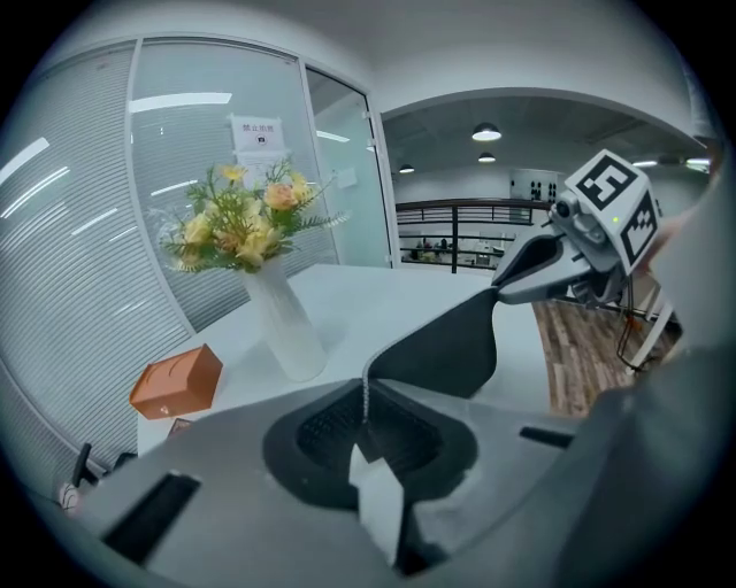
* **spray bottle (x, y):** can't see any spray bottle
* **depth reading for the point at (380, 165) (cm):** 171.3
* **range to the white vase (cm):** 25.9
